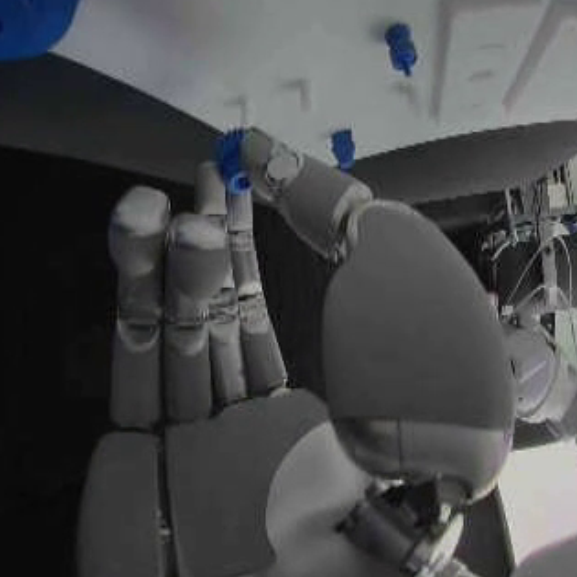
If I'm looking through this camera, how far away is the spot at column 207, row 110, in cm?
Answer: 14 cm, roughly.
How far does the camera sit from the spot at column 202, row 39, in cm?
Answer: I'd say 9 cm.
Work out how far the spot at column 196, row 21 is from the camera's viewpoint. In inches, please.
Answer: Looks like 3 in.
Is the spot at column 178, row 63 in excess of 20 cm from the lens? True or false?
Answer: False
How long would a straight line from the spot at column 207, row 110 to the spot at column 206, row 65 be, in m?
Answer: Close to 0.04 m.
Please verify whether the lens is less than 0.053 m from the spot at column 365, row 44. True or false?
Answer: False
